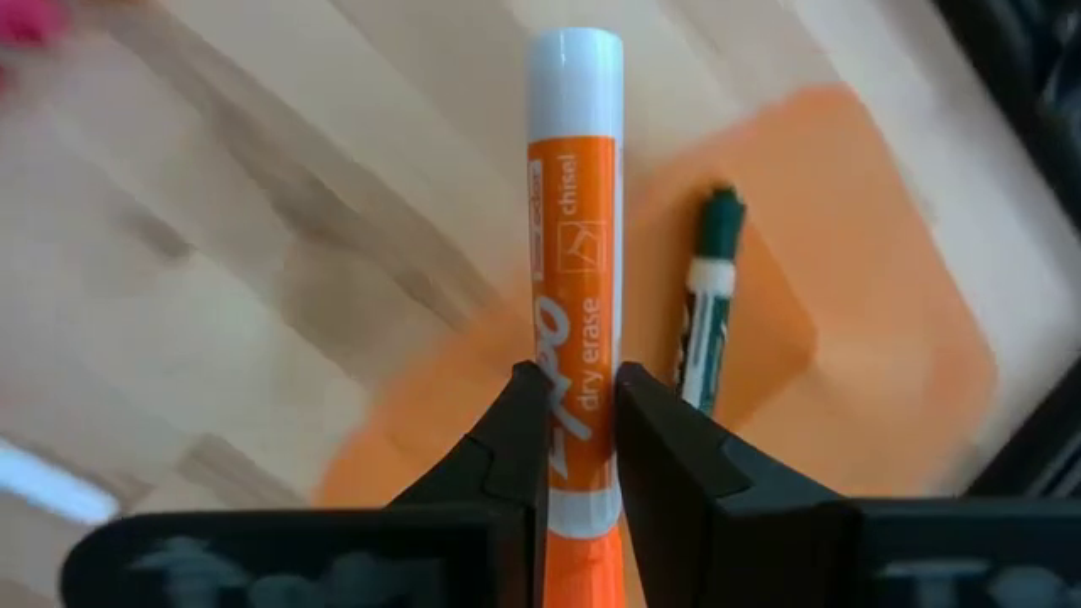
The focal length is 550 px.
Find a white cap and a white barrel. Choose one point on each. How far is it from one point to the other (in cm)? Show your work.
White cap: pixel (575, 85), depth ~ 9.0 cm
White barrel: pixel (710, 296), depth ~ 20.5 cm
Difference across the image ~ 6.7 cm
Depth difference = 20.5 - 9.0 = 11.5 cm
Straight-line distance = sqrt(difference across the image**2 + depth difference**2) = sqrt(6.7**2 + 11.5**2) = 13.3 cm
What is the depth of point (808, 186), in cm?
22.7
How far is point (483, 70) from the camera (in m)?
0.192
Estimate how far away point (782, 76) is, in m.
0.219
